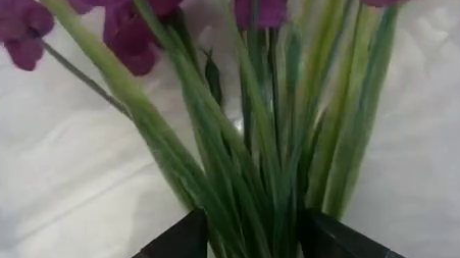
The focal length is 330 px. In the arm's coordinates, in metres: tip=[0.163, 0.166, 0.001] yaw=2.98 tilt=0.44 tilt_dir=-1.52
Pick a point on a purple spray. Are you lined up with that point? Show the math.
Purple spray: pixel (129, 22)
Where the gripper would land: (254, 225)
Gap right in the picture ~ -0.042 m
Gap up in the picture ~ 0.070 m
Picture right, in the arm's axes = (cos(yaw), sin(yaw)) = (cos(2.98), sin(2.98)) = (-0.987, 0.161)
Picture up, in the arm's axes = (-sin(yaw), cos(yaw)) = (-0.161, -0.987)
Move = gap right * picture right + gap up * picture up = -0.042 * (-0.987, 0.161) + 0.070 * (-0.161, -0.987) = (0.030, -0.076) m
Goal = tip + move = (0.163, 0.166) + (0.030, -0.076) = (0.193, 0.090) m
Length of the move = sqrt(0.030**2 + (-0.076)**2) = 0.082 m
Lined up (within 0.02 m)? 0.082 >= 0.02, so no
